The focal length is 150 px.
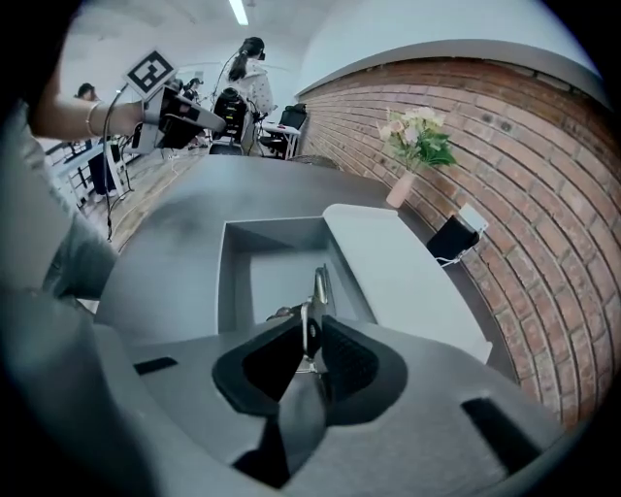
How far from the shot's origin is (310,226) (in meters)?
0.185

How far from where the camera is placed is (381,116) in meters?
0.635

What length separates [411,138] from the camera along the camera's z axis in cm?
30.0

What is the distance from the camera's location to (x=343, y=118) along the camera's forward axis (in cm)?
101.8

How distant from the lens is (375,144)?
28.05 inches

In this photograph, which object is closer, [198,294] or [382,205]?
[198,294]

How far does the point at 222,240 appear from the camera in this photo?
133 mm

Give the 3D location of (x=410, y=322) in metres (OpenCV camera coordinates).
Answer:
(0.083, 0.067, 0.101)

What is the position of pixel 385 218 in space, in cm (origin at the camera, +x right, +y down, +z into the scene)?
(11.0, -3.8, 20.6)

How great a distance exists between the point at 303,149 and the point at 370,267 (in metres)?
2.604

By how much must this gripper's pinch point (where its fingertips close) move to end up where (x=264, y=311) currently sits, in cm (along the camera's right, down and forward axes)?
(-4.4, 1.9, 3.7)

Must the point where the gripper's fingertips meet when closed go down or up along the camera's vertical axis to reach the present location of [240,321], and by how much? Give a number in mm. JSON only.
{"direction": "down", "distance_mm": 26}

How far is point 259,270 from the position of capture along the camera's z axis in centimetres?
17.4

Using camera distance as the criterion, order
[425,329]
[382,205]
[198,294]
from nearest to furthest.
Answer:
[425,329]
[198,294]
[382,205]

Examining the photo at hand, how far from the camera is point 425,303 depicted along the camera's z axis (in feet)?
0.384

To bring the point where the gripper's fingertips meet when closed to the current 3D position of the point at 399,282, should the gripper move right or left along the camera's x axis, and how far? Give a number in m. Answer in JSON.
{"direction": "right", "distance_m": 0.092}

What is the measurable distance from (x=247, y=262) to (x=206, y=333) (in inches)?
3.73

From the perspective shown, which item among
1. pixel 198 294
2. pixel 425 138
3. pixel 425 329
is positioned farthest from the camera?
pixel 425 138

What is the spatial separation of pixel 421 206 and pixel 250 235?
62.2 centimetres

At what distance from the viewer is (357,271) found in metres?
0.129

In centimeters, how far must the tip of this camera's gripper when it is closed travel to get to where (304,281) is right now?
7.3

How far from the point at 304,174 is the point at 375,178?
493 mm

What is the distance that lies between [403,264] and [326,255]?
0.343 feet

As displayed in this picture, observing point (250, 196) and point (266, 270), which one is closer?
point (266, 270)

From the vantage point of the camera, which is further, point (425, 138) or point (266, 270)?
point (425, 138)

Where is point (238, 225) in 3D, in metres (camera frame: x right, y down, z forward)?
(-0.084, -0.021, 0.154)

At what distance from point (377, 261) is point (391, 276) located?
0.79 inches
